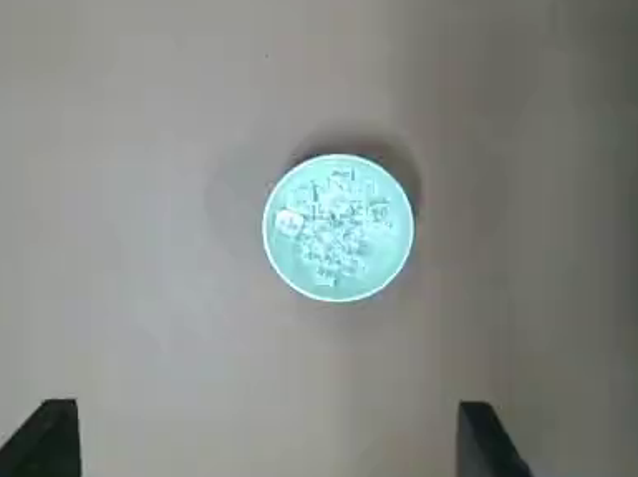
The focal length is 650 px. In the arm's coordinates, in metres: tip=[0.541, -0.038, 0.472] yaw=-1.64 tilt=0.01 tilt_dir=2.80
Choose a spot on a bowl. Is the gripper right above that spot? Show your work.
Bowl: at (390, 267)
Spot straight below the gripper: (307, 189)
Error right in the picture ~ 0.077 m
Error up in the picture ~ -0.071 m
Picture right, in the arm's axes = (cos(yaw), sin(yaw)) = (cos(-1.64), sin(-1.64)) = (-0.069, -0.998)
Picture up, in the arm's axes = (-sin(yaw), cos(yaw)) = (0.998, -0.069)
Move = error right * picture right + error up * picture up = 0.077 * (-0.069, -0.998) + (-0.071) * (0.998, -0.069) = (-0.076, -0.072) m
Goal = tip + move = (0.541, -0.038) + (-0.076, -0.072) = (0.465, -0.110) m
Distance to move = sqrt((-0.076)**2 + (-0.072)**2) = 0.105 m
Lined up (within 0.02 m)? 0.105 >= 0.02, so no
